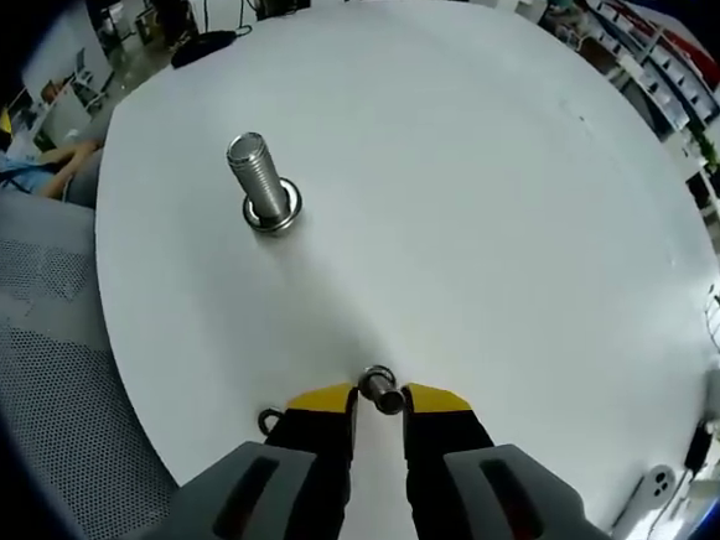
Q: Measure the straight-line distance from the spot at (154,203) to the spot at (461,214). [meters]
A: roughly 0.245 meters
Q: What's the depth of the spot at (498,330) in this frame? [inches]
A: roughly 5.7 inches
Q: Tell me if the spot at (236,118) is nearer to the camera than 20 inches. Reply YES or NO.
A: YES
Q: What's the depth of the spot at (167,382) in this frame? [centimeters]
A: roughly 12.7 centimeters
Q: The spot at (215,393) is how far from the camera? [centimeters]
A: roughly 12.8 centimeters
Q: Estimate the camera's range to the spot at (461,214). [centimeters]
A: roughly 16.9 centimeters
